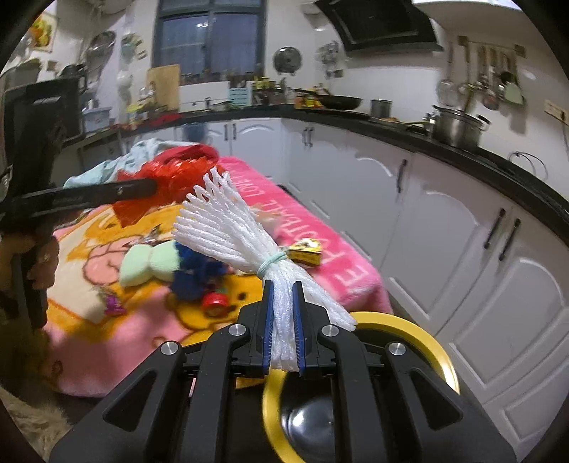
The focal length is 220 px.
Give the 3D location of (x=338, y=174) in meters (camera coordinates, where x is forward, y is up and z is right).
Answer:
(1.070, 0.305, 0.289)

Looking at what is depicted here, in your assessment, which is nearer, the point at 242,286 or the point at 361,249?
the point at 242,286

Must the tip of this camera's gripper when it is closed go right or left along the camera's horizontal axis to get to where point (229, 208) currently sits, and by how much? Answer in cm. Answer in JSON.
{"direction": "left", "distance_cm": 3.6}

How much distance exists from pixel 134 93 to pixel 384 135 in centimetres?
205.8

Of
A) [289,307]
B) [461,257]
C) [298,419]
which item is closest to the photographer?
[289,307]

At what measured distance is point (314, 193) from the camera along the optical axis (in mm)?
1359

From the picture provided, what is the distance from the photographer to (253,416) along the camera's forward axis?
0.18 m

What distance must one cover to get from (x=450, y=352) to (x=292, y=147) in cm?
155.1

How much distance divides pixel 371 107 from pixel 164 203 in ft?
4.29

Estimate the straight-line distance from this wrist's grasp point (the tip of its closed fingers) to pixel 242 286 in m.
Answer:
0.17

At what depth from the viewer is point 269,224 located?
1.113 feet

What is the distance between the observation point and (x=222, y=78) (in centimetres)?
166.7

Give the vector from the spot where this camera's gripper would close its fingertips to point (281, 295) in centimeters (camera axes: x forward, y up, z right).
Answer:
(-1.3, 0.3, -0.2)

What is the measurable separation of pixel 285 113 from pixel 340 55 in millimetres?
851

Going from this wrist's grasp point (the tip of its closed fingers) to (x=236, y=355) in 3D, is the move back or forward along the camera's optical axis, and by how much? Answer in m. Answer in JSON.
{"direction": "back", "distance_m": 0.061}

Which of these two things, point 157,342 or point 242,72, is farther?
point 242,72

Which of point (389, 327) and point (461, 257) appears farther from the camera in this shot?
point (461, 257)

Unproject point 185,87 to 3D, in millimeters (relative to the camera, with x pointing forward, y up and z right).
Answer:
(1560, 1370, -908)

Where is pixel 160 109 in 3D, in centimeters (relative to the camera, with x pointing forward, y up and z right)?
(150.3, 111.3, -110.1)

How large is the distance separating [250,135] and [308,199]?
668mm

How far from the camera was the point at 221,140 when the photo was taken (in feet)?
4.82

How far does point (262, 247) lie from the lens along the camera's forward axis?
0.452ft

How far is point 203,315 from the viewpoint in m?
0.24

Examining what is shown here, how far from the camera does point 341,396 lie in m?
0.05

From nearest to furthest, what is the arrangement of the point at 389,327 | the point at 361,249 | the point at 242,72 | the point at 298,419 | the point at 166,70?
the point at 298,419 → the point at 389,327 → the point at 361,249 → the point at 166,70 → the point at 242,72

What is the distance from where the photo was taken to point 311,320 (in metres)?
0.09

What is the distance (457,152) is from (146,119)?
7.132ft
